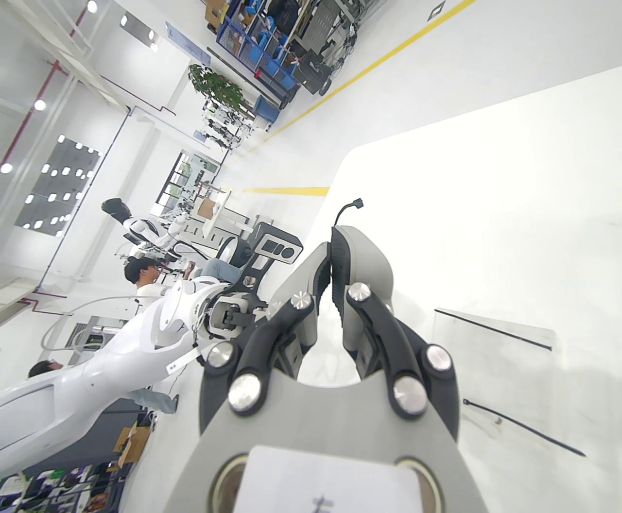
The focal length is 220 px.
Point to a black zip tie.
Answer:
[359, 203]

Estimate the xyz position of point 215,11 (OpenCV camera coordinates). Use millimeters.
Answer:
(-1789, -3597, 3404)

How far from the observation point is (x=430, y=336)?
26.5 cm

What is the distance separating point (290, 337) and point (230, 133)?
20.326 feet

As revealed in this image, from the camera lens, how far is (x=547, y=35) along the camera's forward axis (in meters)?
1.033

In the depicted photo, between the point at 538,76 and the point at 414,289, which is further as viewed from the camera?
the point at 538,76

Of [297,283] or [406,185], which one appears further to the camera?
[406,185]

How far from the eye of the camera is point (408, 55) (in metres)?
1.910

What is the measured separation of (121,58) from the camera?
431.9 centimetres

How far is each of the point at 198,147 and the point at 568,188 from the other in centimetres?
659.5

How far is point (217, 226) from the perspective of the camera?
9.670 ft

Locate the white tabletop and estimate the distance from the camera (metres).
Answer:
[487, 170], 0.297 metres

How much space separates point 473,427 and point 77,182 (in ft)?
22.731

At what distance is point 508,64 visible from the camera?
113.9 centimetres

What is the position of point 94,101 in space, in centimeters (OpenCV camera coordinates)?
(-492.1, -289.8, 450.5)

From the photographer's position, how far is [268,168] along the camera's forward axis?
3.905 m

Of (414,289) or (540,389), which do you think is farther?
(414,289)

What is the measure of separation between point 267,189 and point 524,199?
3.526 m

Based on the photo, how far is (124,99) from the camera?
4584mm
